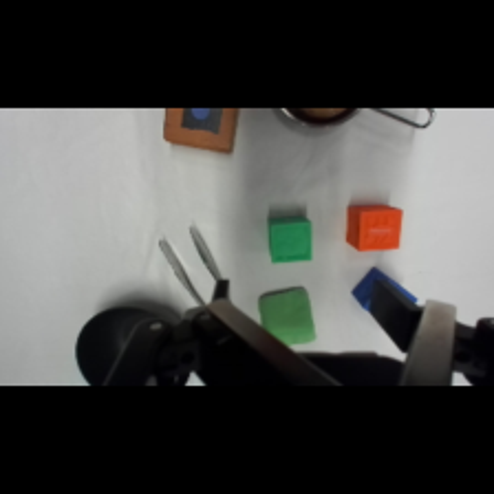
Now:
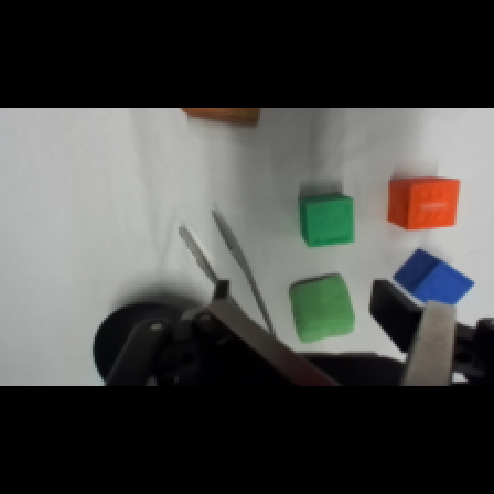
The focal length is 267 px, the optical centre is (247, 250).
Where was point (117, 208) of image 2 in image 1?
[105, 220]
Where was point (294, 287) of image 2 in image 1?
[263, 298]
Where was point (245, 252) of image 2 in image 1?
[219, 265]
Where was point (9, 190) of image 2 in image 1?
[7, 201]
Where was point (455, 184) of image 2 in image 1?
[398, 213]
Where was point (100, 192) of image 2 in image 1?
[89, 206]
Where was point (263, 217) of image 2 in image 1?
[236, 234]
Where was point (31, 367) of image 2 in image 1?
[16, 365]
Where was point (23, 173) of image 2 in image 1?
[20, 186]
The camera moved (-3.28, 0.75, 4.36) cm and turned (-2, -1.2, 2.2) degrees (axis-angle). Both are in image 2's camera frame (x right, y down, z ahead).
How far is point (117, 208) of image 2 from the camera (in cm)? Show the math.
In image 1: (105, 220)
Lens distortion: small
Corrected for the turn = (105, 220) rotated by (2, 1.2, -2.2) degrees = (110, 216)
Parallax in y = 216 - 208 = 8 px, too small to triangulate
Estimated depth ≈ 37.6 cm
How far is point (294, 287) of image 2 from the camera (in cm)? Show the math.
In image 1: (263, 298)
Lens distortion: small
Corrected for the turn = (263, 298) rotated by (2, 1.2, -2.2) degrees = (270, 288)
Parallax in x = 270 - 294 = -24 px
Pixels from centre = 270 - 247 = 23 px
Depth = (focal length × move right - pixels from centre × move ahead) / parallax = (267 × (-3.28) - 23 × 4.36) / (-24) = (-875.76 - 100.28) / (-24) = -976.04 / (-24) = 40.7 cm
